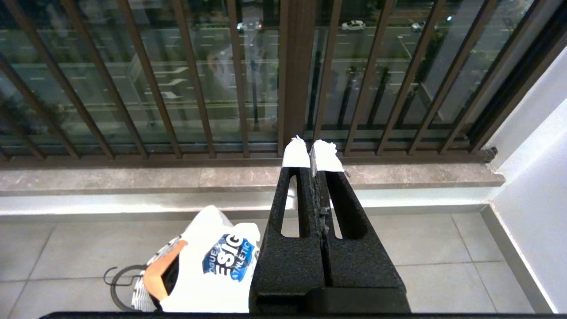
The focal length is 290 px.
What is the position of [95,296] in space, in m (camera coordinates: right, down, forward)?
(-0.710, 0.521, 1.058)

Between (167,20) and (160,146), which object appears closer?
(167,20)

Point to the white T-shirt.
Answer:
(212, 266)

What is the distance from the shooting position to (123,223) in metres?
1.243

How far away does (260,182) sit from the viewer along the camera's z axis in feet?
3.522

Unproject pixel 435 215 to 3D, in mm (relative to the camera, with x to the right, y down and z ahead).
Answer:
(668, 262, 1284)

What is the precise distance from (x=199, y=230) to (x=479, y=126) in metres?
1.031

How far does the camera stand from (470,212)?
1.285 m

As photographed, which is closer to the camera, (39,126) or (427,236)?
(39,126)

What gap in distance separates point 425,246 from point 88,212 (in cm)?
141.0

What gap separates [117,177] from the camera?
1.072m

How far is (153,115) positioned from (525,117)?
123.3 cm

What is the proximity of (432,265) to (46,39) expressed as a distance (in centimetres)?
146.8

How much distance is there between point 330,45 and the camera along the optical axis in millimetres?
752

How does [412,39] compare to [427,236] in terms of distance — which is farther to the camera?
[427,236]

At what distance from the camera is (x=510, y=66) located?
0.868m

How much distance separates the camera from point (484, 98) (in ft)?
3.089

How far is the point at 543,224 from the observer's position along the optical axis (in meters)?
1.016
